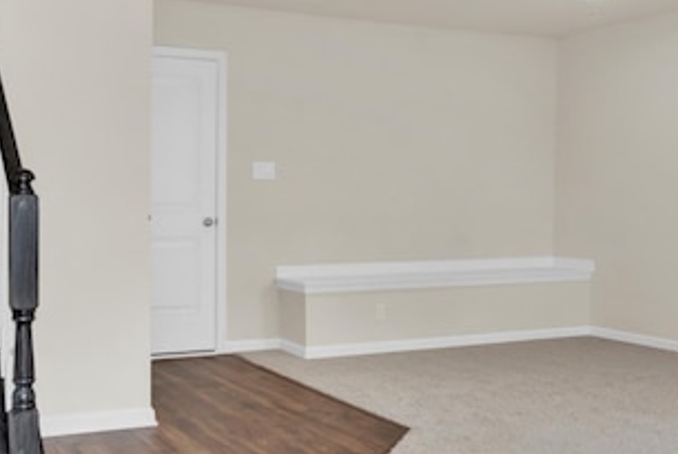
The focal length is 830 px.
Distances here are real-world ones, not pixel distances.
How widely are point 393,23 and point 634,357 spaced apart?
300 cm

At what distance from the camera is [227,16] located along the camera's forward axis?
580cm

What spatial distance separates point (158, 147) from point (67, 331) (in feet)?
6.93

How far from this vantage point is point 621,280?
669cm

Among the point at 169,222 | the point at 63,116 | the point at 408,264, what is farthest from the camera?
the point at 408,264

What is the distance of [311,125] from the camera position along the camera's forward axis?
242 inches

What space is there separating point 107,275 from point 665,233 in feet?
14.0

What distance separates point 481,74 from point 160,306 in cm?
324

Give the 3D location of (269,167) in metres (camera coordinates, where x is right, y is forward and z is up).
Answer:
(-0.51, 5.98, 0.43)

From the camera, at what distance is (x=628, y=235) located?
6618mm

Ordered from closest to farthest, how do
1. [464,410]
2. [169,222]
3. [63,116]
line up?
[63,116], [464,410], [169,222]

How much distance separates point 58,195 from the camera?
12.1 feet

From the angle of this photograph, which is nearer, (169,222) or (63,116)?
(63,116)

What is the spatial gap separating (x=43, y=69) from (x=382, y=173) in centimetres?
329

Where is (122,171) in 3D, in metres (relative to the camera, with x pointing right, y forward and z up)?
(-1.01, 3.81, 0.26)

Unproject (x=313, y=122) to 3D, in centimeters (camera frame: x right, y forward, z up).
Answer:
(-20, 617, 77)

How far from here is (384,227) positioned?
650 cm

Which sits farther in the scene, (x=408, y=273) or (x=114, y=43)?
(x=408, y=273)

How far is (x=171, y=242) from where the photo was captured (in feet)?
18.4

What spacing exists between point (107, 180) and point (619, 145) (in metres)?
4.37

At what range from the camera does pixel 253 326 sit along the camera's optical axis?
19.5 ft

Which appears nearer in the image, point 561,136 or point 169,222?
point 169,222

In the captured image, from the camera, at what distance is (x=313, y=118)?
617 cm
